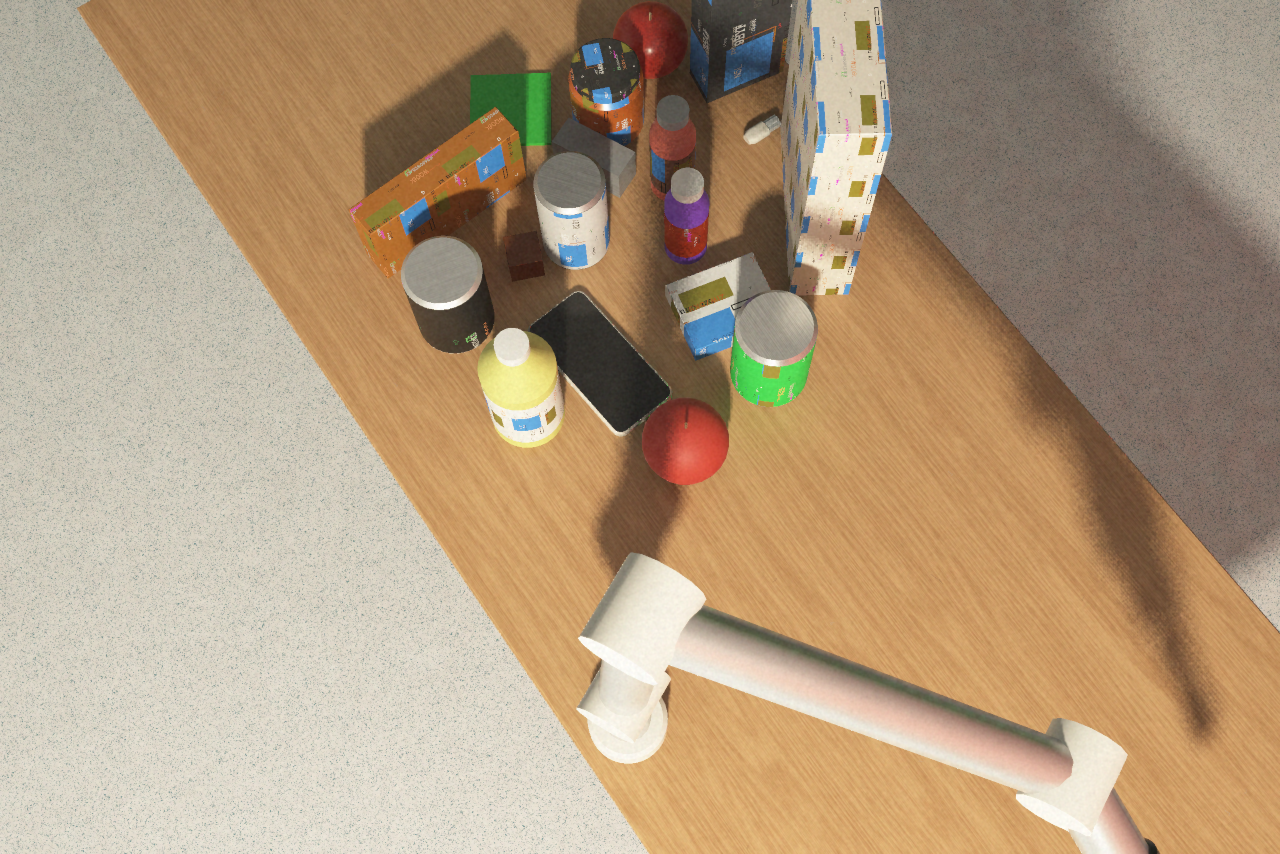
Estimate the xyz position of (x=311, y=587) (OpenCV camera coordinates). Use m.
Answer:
(-0.448, 0.219, 2.031)

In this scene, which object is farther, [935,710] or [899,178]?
[899,178]

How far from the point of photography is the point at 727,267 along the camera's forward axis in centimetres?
143.3

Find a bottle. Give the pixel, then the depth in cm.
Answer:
[670, 143], 139.0 cm

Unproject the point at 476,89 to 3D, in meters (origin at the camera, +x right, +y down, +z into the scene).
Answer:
(-0.168, -0.347, 1.531)

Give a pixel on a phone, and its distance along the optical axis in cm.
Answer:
(601,363), 142.1 cm

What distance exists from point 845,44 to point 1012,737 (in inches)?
22.43

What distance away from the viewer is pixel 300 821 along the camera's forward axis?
1926 millimetres

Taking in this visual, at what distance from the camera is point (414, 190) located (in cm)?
139.1

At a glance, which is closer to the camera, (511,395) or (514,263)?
(511,395)

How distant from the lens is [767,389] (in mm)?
1365

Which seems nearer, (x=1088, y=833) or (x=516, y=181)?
(x=1088, y=833)

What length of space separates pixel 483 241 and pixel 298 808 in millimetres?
866

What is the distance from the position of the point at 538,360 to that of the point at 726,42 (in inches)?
15.31

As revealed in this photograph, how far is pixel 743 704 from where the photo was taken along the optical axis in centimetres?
131.7

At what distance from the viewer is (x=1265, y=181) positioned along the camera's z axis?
2219 millimetres

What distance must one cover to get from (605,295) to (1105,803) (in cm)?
70.0

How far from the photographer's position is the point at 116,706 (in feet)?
6.497

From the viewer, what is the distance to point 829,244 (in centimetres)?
134.8
